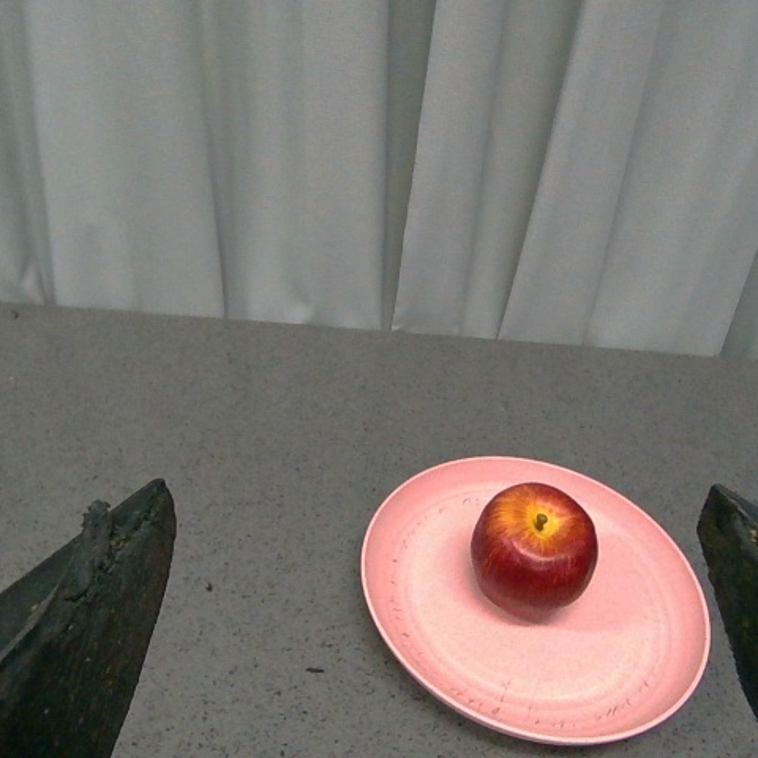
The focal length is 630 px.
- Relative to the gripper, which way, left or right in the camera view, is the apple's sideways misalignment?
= right
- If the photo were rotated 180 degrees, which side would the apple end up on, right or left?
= left
